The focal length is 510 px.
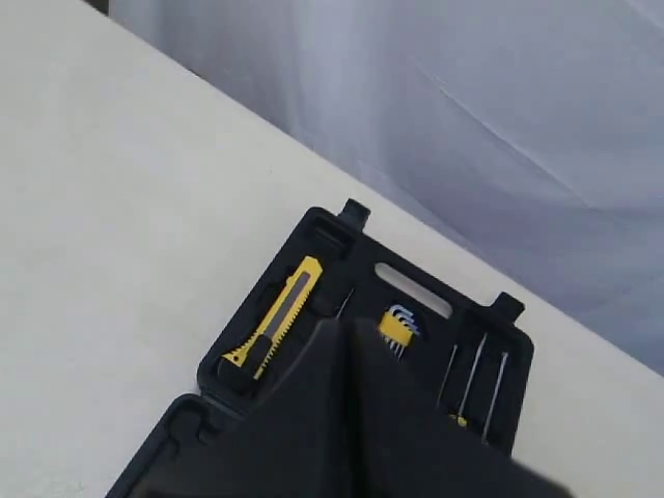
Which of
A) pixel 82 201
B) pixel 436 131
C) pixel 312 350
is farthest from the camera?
pixel 436 131

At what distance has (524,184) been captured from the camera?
1.012 metres

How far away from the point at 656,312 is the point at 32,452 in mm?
1118

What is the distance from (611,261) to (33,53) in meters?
1.040

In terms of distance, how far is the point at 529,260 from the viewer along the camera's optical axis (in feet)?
3.662

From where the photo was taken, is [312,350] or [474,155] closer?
[312,350]

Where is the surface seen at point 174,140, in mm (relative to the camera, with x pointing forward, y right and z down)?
(573, -174, -98)

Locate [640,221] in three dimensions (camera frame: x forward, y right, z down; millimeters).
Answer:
(957, 574, -12)

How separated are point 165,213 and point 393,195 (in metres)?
0.708

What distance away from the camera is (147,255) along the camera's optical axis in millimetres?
490

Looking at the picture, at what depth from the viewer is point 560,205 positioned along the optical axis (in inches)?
39.76

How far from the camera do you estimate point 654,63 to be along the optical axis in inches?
30.14

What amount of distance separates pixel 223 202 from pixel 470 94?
56.9 centimetres

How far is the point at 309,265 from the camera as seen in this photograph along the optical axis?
1.694 feet

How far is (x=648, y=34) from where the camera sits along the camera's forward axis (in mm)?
741

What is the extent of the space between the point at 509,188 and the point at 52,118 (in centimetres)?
81.7

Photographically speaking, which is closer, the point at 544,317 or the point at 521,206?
the point at 544,317

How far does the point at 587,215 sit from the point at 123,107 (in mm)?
850

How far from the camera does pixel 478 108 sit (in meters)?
0.940

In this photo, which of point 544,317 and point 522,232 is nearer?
point 544,317

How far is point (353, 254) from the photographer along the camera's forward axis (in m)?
0.543

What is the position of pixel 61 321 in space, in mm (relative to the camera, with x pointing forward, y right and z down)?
(435, -227, 78)

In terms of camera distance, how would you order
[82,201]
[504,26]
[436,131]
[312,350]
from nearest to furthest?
1. [312,350]
2. [82,201]
3. [504,26]
4. [436,131]
